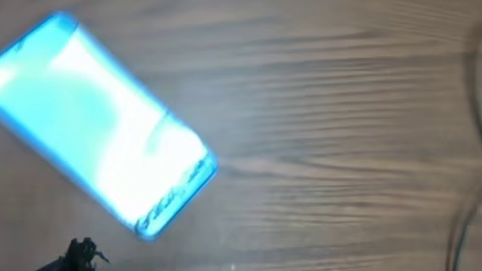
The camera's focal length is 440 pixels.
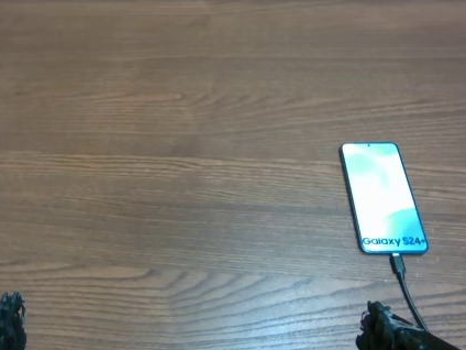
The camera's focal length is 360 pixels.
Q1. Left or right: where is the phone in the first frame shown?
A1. Left

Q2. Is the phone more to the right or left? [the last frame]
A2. Right

